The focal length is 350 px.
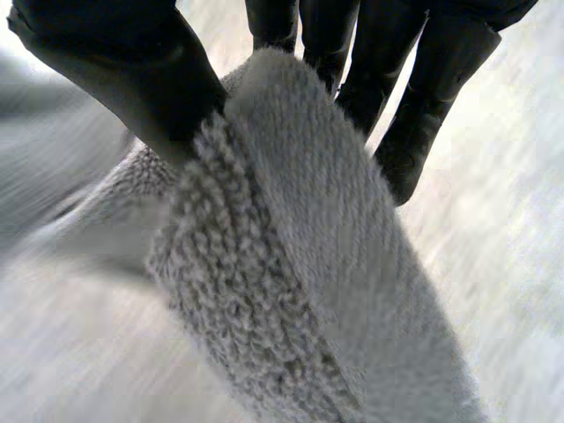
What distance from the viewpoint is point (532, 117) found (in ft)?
2.160

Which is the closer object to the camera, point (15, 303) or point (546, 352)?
point (546, 352)

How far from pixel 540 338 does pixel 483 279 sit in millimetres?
110

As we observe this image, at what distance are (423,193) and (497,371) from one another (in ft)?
0.988

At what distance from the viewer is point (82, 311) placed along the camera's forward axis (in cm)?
62.4

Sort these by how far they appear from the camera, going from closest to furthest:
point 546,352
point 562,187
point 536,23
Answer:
1. point 546,352
2. point 562,187
3. point 536,23

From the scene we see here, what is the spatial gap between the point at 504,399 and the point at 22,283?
2.766 feet

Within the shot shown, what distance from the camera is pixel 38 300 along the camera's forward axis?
2.119ft

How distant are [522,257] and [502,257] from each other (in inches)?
1.19

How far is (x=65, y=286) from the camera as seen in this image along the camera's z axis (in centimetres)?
65.0

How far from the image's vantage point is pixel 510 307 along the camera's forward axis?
54.1 cm

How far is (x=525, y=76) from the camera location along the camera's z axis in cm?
69.5

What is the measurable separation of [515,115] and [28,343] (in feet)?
3.278

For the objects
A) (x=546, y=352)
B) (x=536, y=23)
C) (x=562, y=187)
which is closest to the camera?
(x=546, y=352)

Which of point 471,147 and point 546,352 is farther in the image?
point 471,147

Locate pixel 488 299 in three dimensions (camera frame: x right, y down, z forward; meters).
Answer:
(0.334, 0.144, 0.549)

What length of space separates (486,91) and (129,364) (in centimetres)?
84.1

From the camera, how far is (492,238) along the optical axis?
0.587 m

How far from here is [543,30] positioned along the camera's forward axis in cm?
72.9

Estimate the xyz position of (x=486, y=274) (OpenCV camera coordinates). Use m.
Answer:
(0.339, 0.108, 0.565)

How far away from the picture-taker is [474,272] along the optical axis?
1.864 feet

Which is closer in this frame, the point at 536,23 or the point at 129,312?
the point at 129,312

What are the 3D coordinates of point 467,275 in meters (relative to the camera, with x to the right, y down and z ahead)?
(0.310, 0.110, 0.567)
